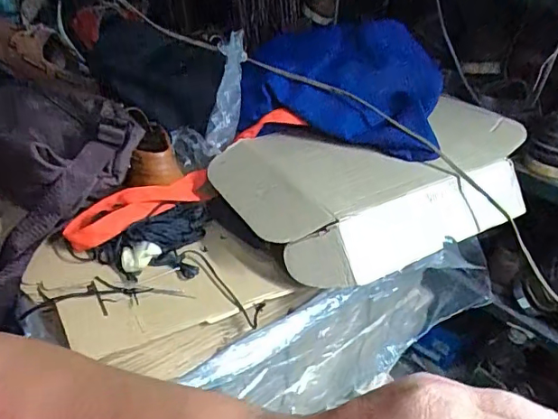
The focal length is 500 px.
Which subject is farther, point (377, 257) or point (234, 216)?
point (234, 216)

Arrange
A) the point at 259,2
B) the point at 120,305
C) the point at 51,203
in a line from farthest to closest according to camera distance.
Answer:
the point at 259,2
the point at 51,203
the point at 120,305

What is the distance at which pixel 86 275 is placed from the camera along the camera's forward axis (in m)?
0.509

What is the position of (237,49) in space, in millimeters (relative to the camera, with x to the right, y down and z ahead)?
(-48, -183, 574)

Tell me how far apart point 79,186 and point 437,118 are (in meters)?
0.437

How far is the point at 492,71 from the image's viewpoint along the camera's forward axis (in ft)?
2.434

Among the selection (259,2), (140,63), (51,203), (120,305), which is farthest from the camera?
(259,2)

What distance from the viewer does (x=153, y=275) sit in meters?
0.516

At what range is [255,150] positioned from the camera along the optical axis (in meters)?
0.614

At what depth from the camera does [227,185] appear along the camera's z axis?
22.97 inches

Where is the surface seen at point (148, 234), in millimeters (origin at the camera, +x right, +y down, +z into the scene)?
(-139, 26, 534)

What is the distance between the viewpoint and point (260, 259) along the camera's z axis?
55.8 cm

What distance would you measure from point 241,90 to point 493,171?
1.051ft

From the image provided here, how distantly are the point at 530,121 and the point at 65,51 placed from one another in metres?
0.717

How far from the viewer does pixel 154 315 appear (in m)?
0.481

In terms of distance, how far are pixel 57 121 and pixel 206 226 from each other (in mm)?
231

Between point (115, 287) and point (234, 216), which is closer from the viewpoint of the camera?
point (115, 287)

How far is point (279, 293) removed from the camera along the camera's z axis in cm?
51.7

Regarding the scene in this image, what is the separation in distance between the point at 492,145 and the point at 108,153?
455mm

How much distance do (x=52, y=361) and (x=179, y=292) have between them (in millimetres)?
253

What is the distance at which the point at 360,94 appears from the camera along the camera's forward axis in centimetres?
63.3

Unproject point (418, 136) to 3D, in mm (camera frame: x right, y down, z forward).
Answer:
(166, -87, 598)
